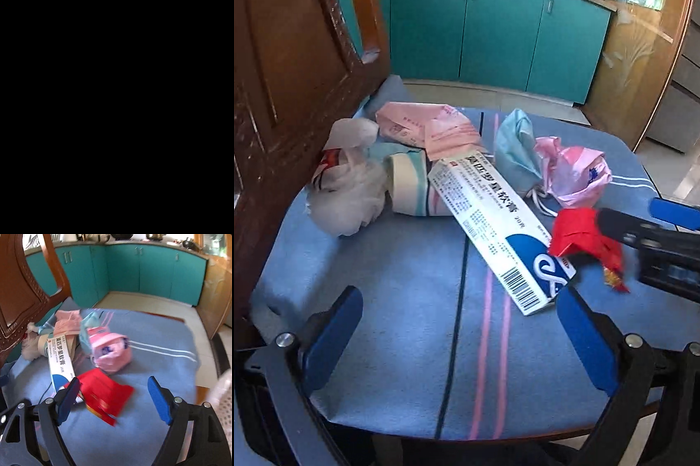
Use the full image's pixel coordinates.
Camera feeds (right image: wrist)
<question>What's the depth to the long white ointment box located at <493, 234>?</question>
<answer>Somewhere near 18.0 cm.</answer>
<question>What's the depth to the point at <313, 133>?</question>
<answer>Somewhere near 16.4 cm.</answer>
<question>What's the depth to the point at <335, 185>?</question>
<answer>Somewhere near 17.2 cm.</answer>
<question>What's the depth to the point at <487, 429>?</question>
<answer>Somewhere near 12.1 cm.</answer>
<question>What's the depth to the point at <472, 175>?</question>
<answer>Somewhere near 19.1 cm.</answer>
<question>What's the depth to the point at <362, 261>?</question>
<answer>Somewhere near 19.3 cm.</answer>
